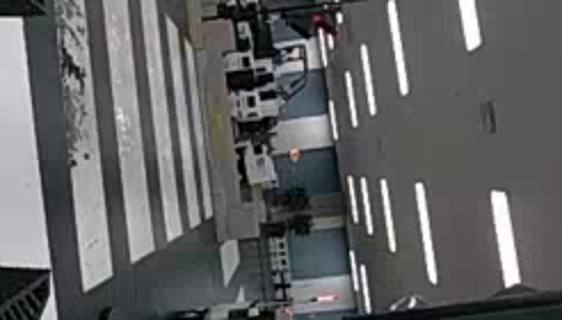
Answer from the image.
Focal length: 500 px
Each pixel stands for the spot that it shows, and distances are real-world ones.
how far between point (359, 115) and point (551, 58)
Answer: 7.30m.
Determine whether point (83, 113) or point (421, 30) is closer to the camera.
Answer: Point (83, 113).
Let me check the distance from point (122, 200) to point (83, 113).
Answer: 0.69m.
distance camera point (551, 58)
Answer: 3.12m.
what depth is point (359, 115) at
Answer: 10.41m.
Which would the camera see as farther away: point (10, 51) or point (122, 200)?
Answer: Point (122, 200).
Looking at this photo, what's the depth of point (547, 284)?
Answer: 3.57m.
